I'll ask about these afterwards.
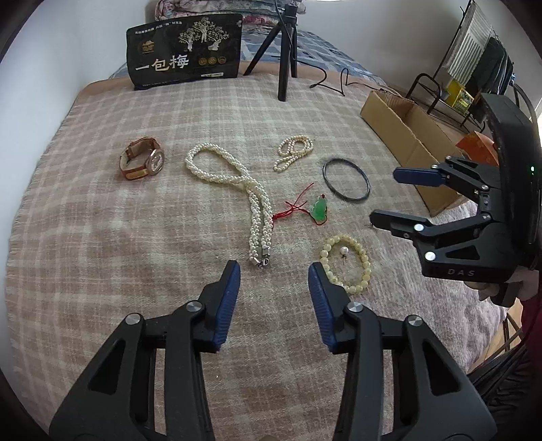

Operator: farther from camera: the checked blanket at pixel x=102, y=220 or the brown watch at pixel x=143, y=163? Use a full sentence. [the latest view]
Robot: Out of the checked blanket at pixel x=102, y=220 and the brown watch at pixel x=143, y=163, the one further from the camera is the brown watch.
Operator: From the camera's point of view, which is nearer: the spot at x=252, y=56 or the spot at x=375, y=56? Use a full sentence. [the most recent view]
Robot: When the spot at x=252, y=56 and the spot at x=375, y=56 are compared by distance to the camera, the closer is the spot at x=252, y=56.
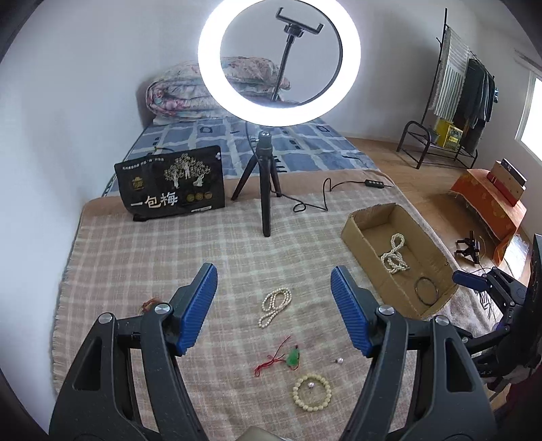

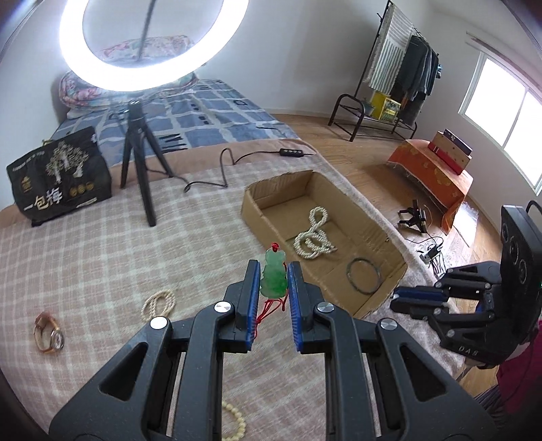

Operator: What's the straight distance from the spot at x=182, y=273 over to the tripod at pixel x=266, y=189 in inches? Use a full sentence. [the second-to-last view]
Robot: The straight-line distance between the spot at x=182, y=273 and the tripod at pixel x=266, y=189 is 8.9 in.
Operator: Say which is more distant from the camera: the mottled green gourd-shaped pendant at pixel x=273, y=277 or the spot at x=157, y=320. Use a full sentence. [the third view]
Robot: Comparing how far the mottled green gourd-shaped pendant at pixel x=273, y=277 and the spot at x=157, y=320 are from the camera, the farther is the mottled green gourd-shaped pendant at pixel x=273, y=277.
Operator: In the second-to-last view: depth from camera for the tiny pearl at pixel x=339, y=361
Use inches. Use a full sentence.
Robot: The tiny pearl at pixel x=339, y=361 is at a depth of 9.8 in.
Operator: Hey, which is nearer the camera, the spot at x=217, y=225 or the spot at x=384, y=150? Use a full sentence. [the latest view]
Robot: Between the spot at x=217, y=225 and the spot at x=384, y=150, the one more in the foreground is the spot at x=217, y=225.
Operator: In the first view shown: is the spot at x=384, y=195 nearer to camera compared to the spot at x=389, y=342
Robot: no
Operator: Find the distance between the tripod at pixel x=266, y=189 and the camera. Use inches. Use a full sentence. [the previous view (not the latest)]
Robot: The distance between the lens and the tripod at pixel x=266, y=189 is 16.1 in.
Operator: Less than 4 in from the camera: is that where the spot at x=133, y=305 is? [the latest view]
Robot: no
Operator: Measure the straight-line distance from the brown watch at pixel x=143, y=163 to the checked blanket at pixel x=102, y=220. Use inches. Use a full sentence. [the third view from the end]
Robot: The direct distance between the brown watch at pixel x=143, y=163 and the checked blanket at pixel x=102, y=220 works out to 3.5 in.
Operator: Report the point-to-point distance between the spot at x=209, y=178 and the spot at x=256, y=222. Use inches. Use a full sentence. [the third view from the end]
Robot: The vector from the spot at x=209, y=178 to the spot at x=256, y=222 has a length of 2.9 in.
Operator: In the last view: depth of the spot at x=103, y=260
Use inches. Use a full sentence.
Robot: From the lens, the spot at x=103, y=260 is about 9.4 in away.
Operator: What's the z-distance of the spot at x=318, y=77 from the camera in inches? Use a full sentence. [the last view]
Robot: The range from the camera to the spot at x=318, y=77 is 65.0 in.
